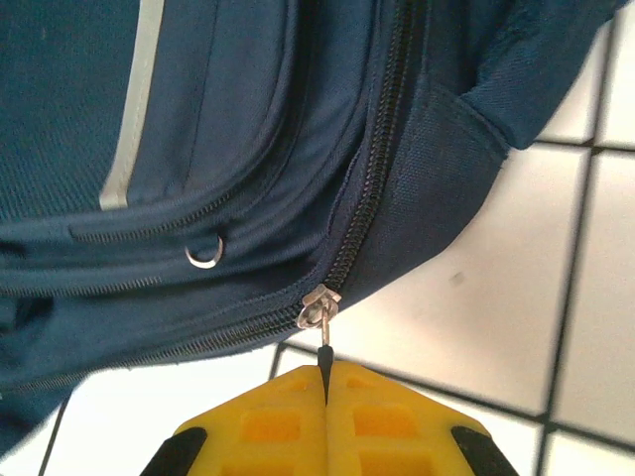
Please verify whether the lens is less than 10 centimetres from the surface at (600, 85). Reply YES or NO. NO.
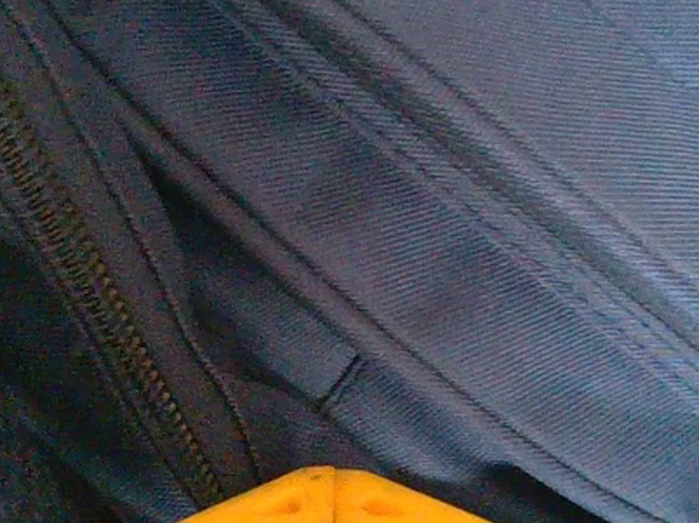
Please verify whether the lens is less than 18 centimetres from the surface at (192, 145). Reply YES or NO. YES.
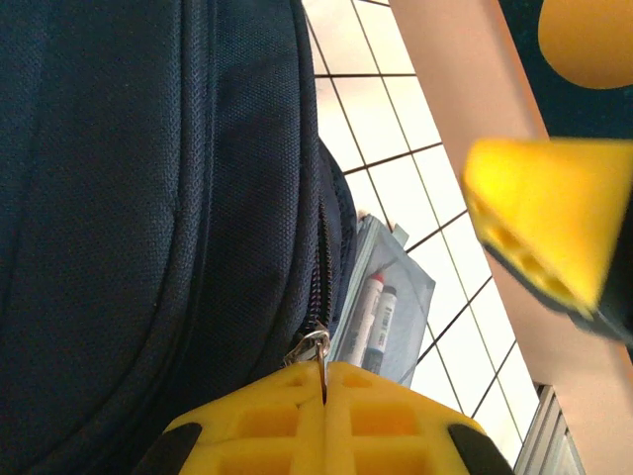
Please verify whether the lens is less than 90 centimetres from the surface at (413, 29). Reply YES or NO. YES.
